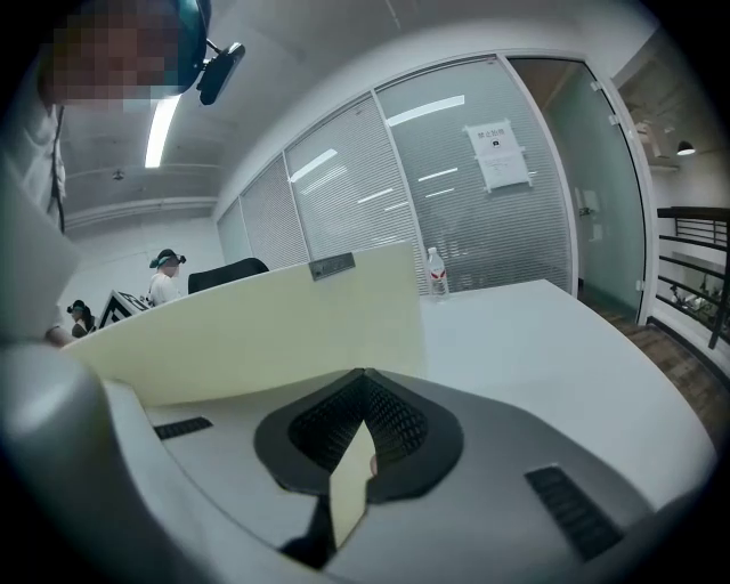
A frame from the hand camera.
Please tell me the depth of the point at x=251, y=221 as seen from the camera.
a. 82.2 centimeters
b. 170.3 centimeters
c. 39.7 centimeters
b. 170.3 centimeters
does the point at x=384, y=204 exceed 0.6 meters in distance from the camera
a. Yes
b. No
a. Yes
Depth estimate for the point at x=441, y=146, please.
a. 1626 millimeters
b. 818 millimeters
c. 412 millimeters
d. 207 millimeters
b. 818 millimeters
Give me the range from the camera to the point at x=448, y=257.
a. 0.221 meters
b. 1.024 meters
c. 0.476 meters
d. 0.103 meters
b. 1.024 meters
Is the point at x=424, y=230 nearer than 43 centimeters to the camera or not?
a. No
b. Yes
a. No
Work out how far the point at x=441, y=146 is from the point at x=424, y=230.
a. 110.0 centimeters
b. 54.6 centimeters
b. 54.6 centimeters
